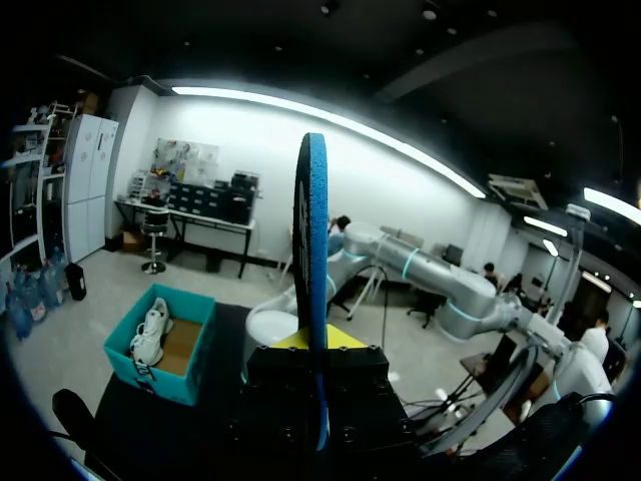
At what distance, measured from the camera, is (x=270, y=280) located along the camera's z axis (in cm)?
299.9

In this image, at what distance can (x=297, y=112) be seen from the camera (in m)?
2.749

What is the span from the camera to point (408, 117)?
2.697m

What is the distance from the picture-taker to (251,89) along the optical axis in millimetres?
2038

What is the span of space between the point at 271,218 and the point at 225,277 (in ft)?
3.606

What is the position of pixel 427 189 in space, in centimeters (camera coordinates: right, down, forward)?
(201.3, -106.2, 356.1)

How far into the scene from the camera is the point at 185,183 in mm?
2319

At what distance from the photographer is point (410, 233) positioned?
3.719m

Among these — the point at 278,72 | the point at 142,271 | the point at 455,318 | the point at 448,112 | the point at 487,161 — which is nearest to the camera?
the point at 455,318

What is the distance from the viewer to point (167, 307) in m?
0.684

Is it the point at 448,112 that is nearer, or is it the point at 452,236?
the point at 448,112

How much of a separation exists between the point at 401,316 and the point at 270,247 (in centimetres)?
227.7

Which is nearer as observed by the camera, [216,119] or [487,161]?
[216,119]

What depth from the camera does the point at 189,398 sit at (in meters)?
0.381

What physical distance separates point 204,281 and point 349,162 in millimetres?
2706

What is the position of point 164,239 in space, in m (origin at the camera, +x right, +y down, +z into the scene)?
(-2.613, -0.099, 2.839)

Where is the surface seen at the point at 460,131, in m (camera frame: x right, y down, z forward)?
(2.507, -2.056, 2.790)

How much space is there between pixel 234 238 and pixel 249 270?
0.540m

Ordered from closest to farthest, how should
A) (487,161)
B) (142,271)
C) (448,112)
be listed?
1. (142,271)
2. (448,112)
3. (487,161)

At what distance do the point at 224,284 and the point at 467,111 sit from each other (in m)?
4.283

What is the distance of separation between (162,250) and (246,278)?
150.7cm

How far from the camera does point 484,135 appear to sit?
2.502m
